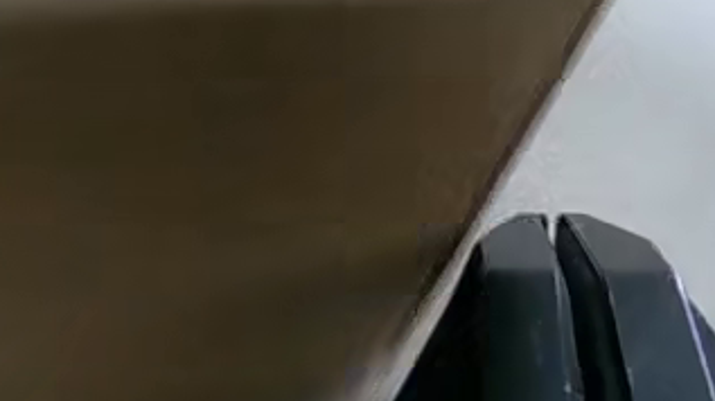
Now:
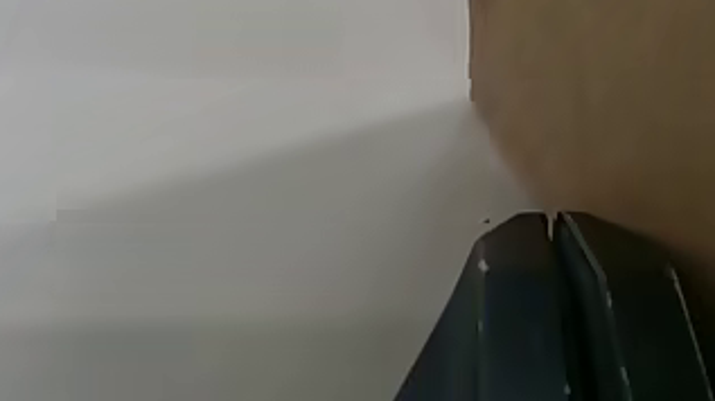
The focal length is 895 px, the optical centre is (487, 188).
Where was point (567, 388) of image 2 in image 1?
on the gripper
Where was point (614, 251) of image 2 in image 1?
on the gripper
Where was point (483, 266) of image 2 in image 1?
on the gripper
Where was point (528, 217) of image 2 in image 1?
on the gripper
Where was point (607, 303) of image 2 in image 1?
on the gripper
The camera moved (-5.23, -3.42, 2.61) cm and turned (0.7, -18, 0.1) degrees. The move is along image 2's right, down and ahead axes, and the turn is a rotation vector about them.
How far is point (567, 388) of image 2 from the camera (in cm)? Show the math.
Same point in image 1: it moves with the camera, so can't triangulate
Estimated depth ≈ 6.3 cm
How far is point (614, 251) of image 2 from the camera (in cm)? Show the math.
Same point in image 1: it moves with the camera, so can't triangulate
Estimated depth ≈ 7.8 cm
